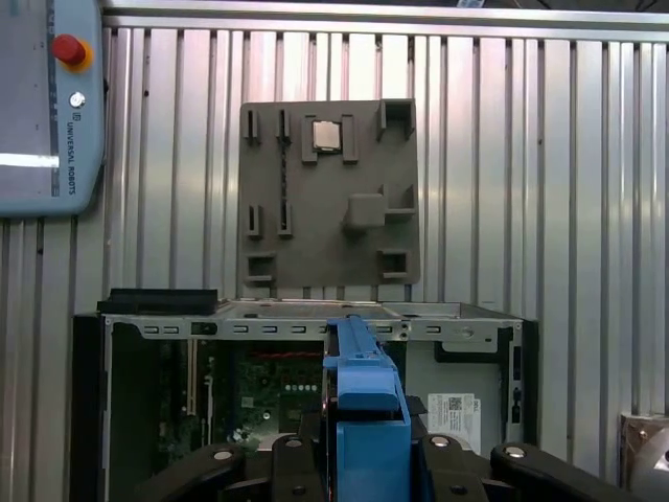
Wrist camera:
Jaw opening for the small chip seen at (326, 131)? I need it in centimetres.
3.2
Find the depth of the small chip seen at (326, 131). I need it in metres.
0.479
